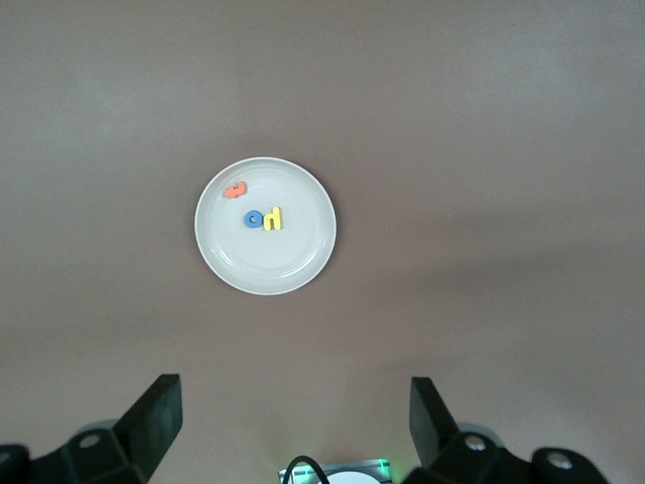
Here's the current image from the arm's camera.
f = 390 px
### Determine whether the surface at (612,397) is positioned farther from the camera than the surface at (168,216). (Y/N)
Y

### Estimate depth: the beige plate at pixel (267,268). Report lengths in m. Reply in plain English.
The z-distance from the camera to the beige plate at pixel (267,268) is 0.585 m.

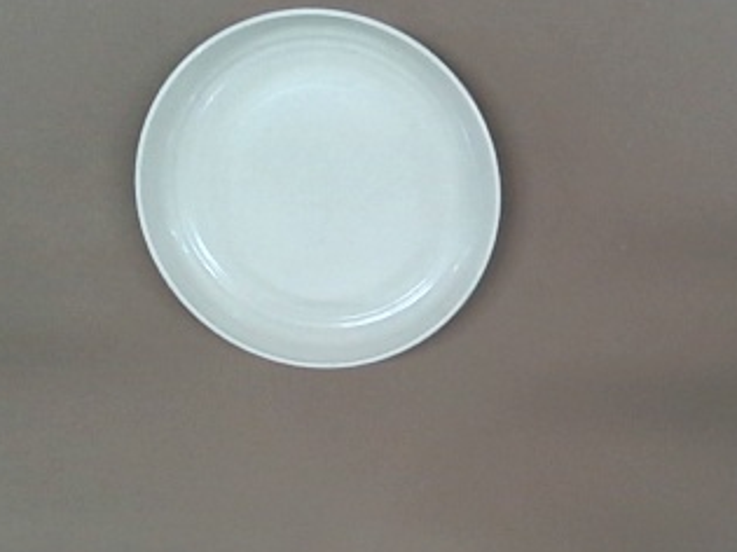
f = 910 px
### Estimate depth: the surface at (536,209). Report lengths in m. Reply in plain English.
The z-distance from the camera to the surface at (536,209) is 0.515 m.

